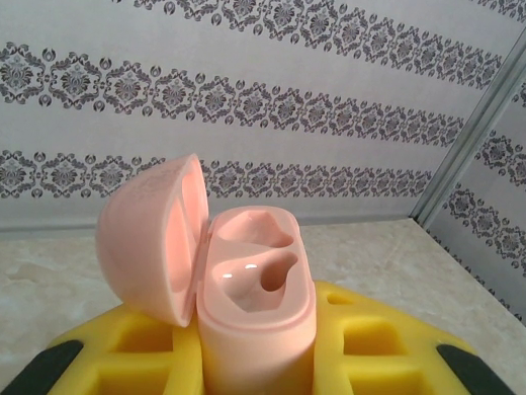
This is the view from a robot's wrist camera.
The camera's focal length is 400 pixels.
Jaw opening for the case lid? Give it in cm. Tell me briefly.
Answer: Best guess: 2.3cm.
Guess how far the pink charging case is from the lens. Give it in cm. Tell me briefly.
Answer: 7.8cm or so.
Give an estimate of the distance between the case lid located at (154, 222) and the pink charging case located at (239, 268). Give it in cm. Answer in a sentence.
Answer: It comes to 2.0cm.
